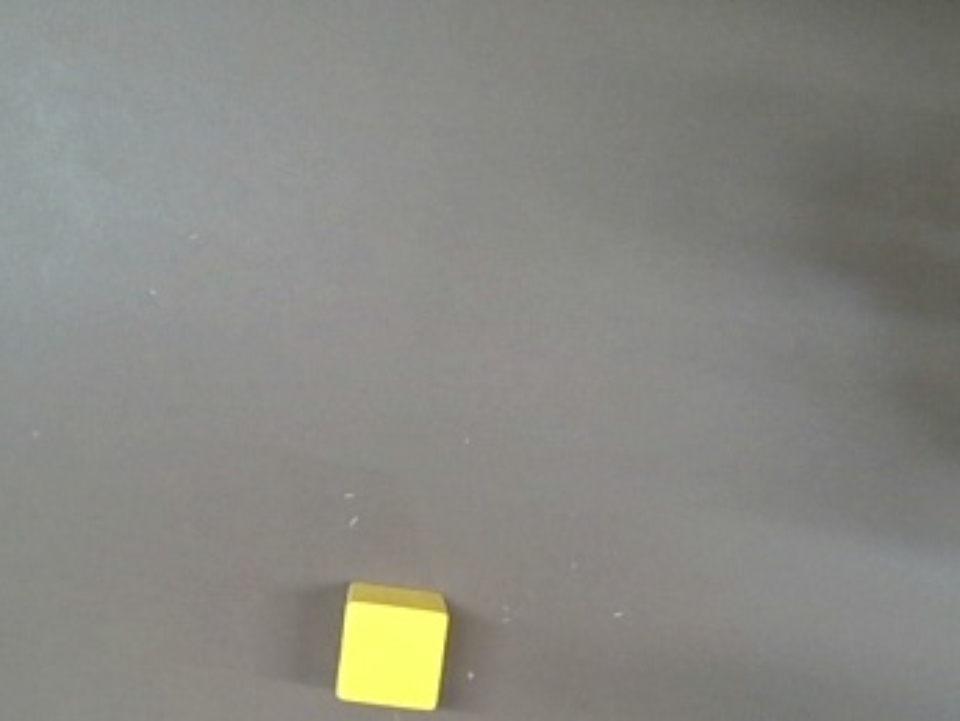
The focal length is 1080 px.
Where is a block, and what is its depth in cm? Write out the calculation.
Location: (395, 644)
Edges: (338, 641), (446, 653)
Size in pixels = √((446 - 338)² + (653 - 641)²) = 109 px
Physical size ≈ 5.3 cm
Depth = focal length × physical size / size in pixels = 1080 × 5.3 / 109 = 52.5 cm
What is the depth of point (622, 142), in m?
0.536
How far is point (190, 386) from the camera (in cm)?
55.6
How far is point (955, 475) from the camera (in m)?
0.557
